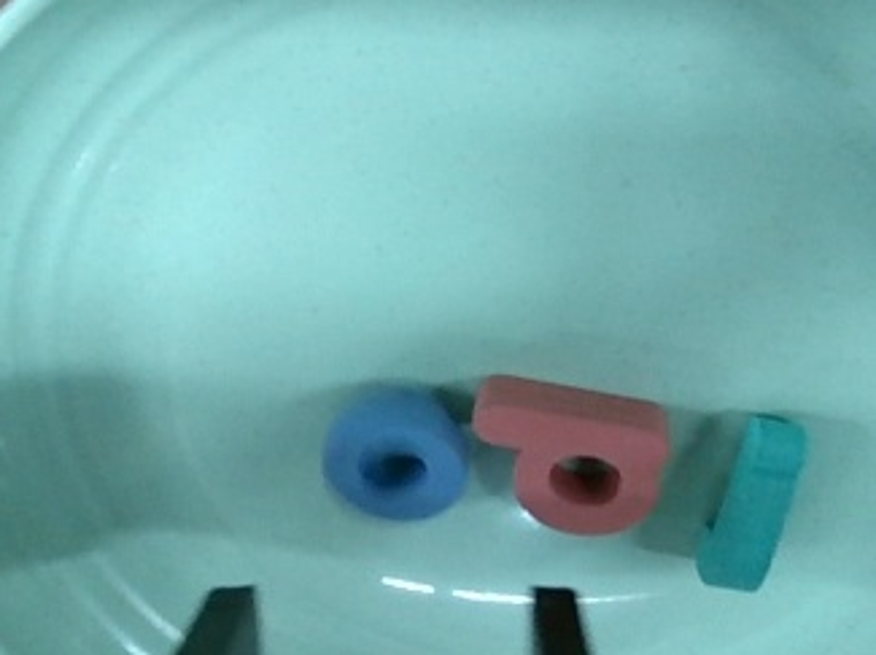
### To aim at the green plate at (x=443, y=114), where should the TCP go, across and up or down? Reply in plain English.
Move the gripper 0.9 centimetres to the right and 8.2 centimetres up.

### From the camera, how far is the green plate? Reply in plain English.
It's 15.1 centimetres away.

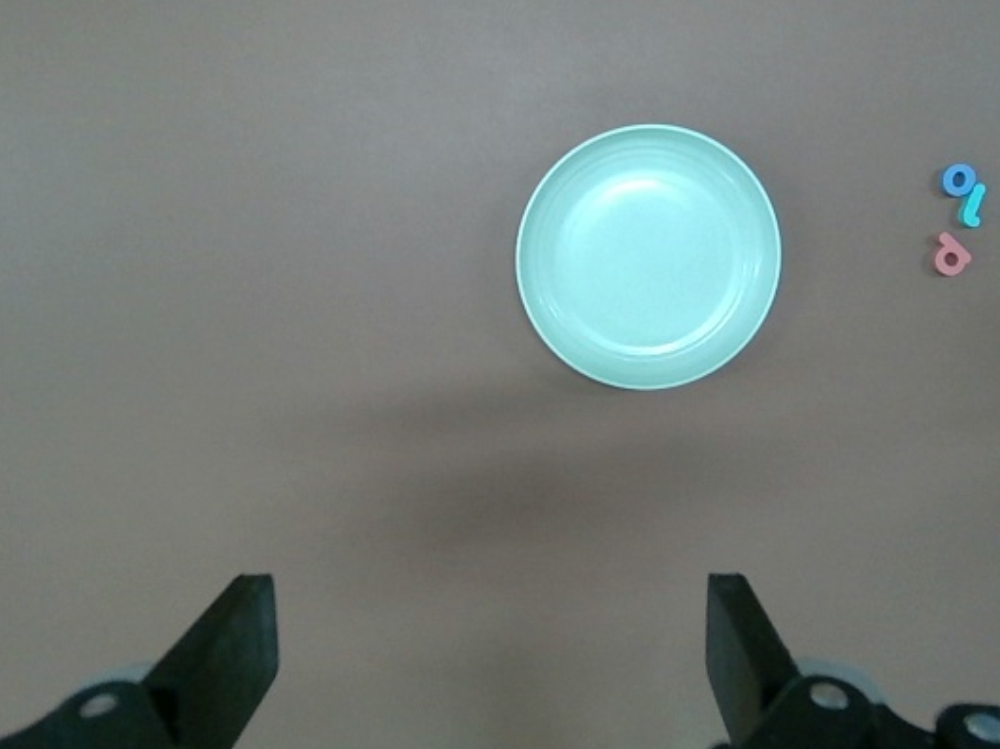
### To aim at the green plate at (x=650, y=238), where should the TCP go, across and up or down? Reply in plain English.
Move the gripper 9.4 centimetres to the right and 8.5 centimetres up.

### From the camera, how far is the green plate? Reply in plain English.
It's 55.9 centimetres away.

